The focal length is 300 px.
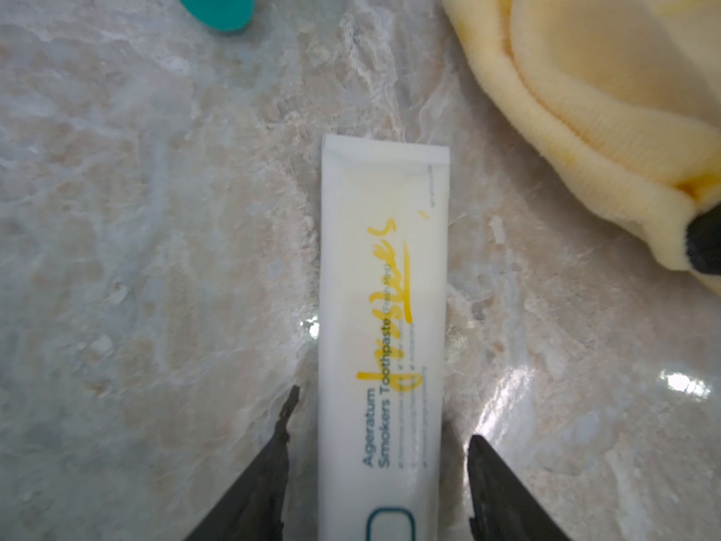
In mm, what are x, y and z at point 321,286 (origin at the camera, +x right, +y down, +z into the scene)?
(-13, 5, 102)

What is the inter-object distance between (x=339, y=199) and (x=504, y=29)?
88 mm

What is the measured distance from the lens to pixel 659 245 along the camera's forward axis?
89 millimetres

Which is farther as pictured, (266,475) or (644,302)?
(644,302)

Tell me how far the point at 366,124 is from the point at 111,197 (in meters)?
0.096

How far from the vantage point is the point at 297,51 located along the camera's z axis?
12.7 centimetres

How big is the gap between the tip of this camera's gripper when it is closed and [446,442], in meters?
0.024

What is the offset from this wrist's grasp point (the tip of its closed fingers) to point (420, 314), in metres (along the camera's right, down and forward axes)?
(0.013, -0.037, 0.000)

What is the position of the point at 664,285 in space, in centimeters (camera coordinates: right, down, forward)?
(12.1, 0.6, 11.1)

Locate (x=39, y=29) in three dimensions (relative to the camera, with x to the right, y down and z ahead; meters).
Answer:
(-0.124, -0.088, 0.127)

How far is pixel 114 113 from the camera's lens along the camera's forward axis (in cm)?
12.1

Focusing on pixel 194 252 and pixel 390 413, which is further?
pixel 194 252

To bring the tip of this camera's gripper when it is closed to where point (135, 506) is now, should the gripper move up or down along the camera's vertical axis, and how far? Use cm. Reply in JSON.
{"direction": "down", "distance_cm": 1.7}

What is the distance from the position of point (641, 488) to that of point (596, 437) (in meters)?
0.021

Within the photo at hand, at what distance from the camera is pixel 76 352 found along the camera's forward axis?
105 millimetres

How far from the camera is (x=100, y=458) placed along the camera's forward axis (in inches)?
3.93

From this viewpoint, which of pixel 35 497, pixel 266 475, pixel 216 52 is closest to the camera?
pixel 266 475

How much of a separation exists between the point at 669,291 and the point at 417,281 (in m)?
0.105

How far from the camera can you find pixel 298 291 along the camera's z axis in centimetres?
10.9

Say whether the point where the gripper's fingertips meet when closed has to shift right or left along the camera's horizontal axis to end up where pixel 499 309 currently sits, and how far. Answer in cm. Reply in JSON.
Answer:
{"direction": "right", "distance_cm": 4.5}

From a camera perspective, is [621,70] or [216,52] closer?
[621,70]

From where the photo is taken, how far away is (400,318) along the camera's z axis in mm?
94

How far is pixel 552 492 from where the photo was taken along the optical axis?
0.098 metres

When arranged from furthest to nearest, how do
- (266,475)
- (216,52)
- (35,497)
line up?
(216,52) > (35,497) > (266,475)

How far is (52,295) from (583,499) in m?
0.191

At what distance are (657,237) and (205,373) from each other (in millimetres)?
151

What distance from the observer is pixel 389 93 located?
12.4cm
